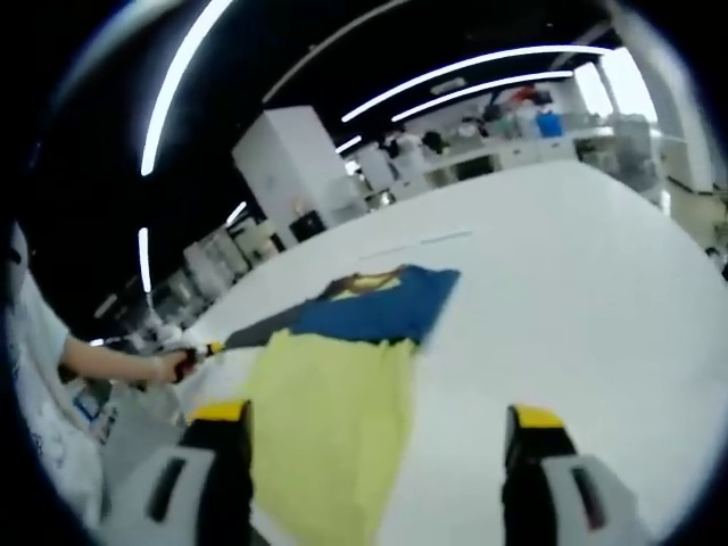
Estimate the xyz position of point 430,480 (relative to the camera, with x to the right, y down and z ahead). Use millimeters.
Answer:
(41, 140, 137)

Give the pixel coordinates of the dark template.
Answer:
(267, 330)

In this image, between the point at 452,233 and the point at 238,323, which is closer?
the point at 452,233

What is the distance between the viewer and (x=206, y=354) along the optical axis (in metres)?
0.51

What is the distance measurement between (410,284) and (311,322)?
0.20m

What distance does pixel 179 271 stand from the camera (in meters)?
4.34

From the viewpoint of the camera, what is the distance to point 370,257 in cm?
62.1

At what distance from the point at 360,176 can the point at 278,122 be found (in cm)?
141.9

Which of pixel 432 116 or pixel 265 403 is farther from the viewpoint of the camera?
pixel 432 116

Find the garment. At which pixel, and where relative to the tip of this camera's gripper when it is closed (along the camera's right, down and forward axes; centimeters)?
(342, 397), offset (-4.8, 5.9, 11.9)

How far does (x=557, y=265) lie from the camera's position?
0.827 feet

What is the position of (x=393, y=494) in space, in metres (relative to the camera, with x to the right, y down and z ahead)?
(0.014, 0.155, 0.137)

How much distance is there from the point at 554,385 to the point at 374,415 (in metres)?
0.17

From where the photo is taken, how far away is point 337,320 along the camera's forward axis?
39.9 cm

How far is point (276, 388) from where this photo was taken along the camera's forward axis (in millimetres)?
317

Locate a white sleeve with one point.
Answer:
[46, 330]

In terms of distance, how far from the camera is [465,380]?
201 millimetres

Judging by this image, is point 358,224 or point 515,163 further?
point 515,163

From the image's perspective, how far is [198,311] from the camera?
15.149ft

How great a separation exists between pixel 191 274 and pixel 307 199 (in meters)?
4.15
